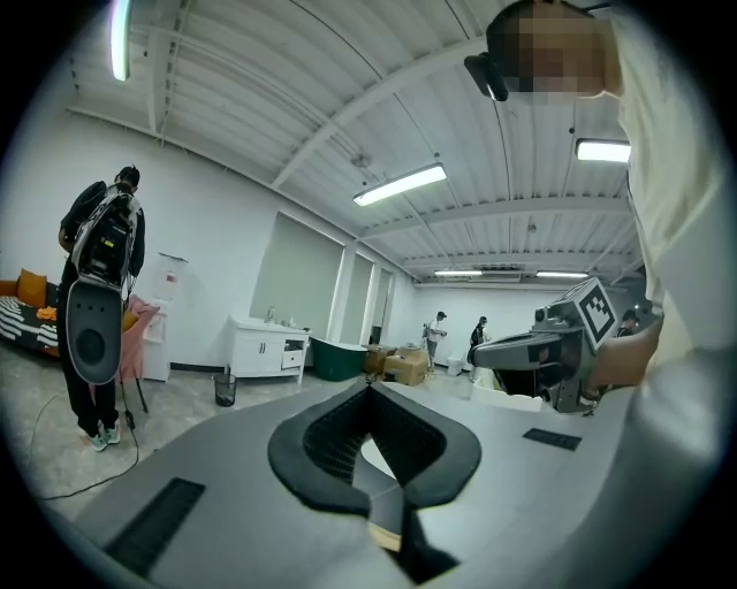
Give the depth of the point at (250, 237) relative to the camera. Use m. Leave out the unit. 2.225
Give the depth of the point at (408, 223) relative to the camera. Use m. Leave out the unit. 2.950
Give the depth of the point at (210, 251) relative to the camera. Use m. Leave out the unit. 1.791
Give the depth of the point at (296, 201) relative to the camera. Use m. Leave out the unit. 2.548
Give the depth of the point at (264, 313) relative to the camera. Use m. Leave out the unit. 2.489
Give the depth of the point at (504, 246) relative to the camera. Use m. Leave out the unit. 3.030
